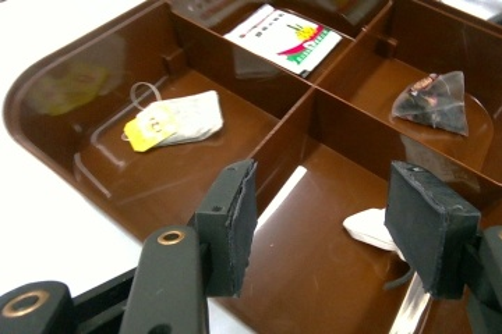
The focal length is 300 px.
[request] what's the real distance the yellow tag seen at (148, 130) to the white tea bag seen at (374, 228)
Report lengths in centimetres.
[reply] About 16.2 centimetres.
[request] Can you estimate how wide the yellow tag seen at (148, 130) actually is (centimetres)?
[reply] Looks like 3.3 centimetres.
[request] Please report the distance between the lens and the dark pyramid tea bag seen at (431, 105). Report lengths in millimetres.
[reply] Close to 224 millimetres.
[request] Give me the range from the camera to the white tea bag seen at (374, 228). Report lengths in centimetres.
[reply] That's 17.8 centimetres.
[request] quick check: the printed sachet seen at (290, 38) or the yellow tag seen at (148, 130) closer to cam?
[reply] The yellow tag.
